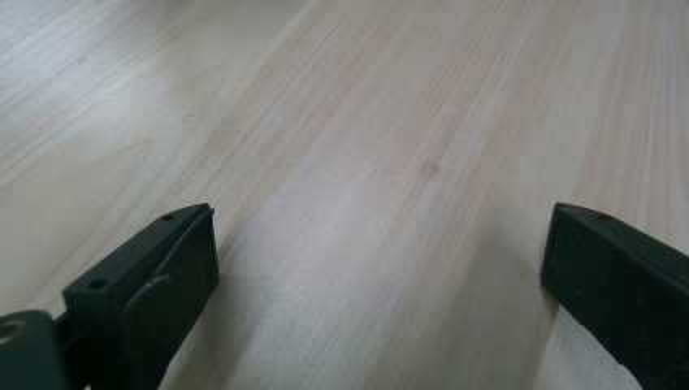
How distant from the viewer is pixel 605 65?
138mm

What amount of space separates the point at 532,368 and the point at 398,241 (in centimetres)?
4.7

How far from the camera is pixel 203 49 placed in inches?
5.48

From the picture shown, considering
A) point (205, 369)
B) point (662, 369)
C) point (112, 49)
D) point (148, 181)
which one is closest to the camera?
point (662, 369)

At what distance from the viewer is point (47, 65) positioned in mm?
134

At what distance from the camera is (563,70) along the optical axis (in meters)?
0.14

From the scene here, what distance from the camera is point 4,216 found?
0.11 m

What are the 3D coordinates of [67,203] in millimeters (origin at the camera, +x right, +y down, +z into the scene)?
(-86, 3, 109)

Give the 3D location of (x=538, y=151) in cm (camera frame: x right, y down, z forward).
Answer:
(6.6, -1.5, 12.0)

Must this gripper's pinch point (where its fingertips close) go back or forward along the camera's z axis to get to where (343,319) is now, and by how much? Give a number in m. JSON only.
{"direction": "back", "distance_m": 0.018}

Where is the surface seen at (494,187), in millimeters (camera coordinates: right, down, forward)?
(49, -2, 114)

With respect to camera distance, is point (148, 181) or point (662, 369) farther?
point (148, 181)

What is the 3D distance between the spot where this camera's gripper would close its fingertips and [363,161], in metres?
0.02

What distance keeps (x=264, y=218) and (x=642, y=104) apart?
14.1cm

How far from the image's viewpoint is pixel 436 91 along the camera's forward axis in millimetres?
132

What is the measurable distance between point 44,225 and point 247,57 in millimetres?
88

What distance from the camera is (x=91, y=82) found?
13.1 centimetres

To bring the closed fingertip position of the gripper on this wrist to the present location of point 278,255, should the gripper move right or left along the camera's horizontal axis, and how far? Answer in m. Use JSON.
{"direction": "left", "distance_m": 0.029}

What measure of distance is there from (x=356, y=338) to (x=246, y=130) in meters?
0.08

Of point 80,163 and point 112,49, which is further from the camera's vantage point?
point 112,49

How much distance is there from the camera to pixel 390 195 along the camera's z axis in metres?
0.11

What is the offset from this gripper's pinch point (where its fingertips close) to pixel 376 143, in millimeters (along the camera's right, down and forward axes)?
(1, -25, 7)

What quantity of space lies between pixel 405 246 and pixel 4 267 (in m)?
0.12

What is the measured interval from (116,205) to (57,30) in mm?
90

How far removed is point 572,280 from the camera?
0.259 ft

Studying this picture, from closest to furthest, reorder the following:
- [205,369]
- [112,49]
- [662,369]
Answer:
[662,369] → [205,369] → [112,49]
